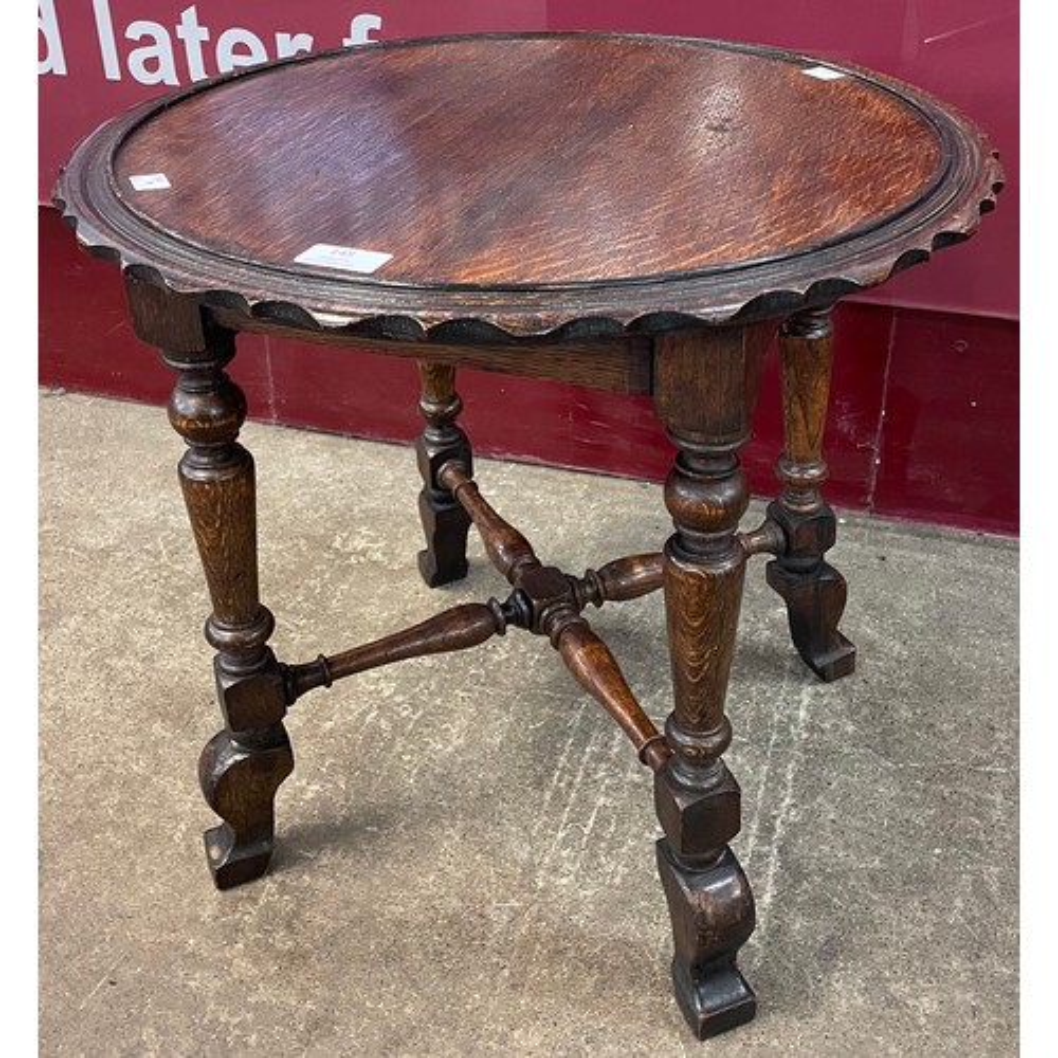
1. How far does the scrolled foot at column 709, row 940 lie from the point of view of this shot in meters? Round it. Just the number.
1.3
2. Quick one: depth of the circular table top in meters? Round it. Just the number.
1.2
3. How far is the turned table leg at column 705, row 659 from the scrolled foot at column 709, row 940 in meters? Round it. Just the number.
0.2
